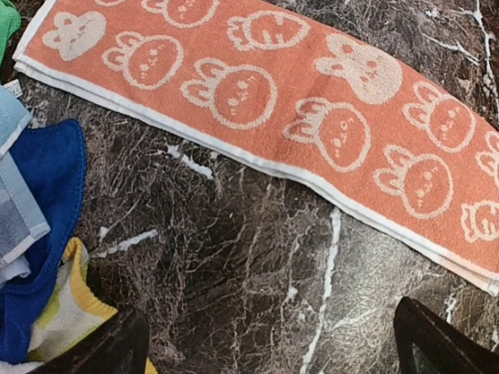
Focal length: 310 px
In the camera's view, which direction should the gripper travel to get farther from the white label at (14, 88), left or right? Right.
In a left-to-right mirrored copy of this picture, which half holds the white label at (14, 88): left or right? Right.
